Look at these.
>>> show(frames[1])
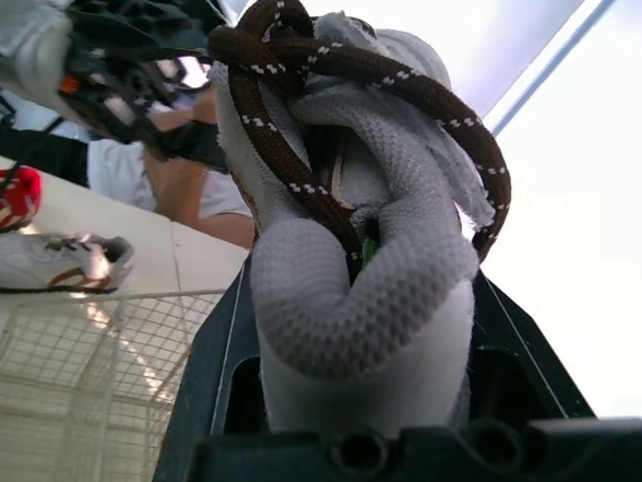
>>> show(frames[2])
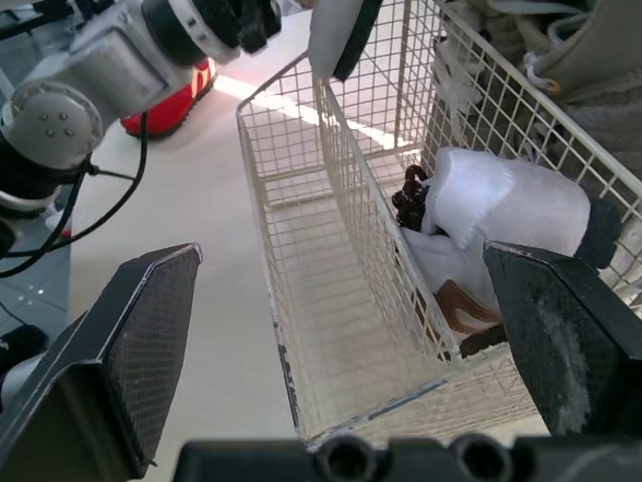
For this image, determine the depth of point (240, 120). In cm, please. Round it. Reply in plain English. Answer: About 32 cm from the camera.
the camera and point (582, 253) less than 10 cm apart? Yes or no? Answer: No.
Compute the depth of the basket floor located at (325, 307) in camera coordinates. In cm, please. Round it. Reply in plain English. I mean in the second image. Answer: The camera is 34 cm from the basket floor located at (325, 307).
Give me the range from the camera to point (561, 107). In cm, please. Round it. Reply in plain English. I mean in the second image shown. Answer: The depth is 17 cm.
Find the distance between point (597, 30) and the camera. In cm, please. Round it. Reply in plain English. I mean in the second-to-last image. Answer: 100 cm or so.
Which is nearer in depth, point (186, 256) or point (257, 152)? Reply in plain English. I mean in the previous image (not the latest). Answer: That's point (257, 152).
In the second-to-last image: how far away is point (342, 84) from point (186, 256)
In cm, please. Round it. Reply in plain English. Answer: Roughly 67 cm in a straight line.
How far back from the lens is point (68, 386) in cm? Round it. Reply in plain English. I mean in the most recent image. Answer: It's roughly 6 cm from the lens.
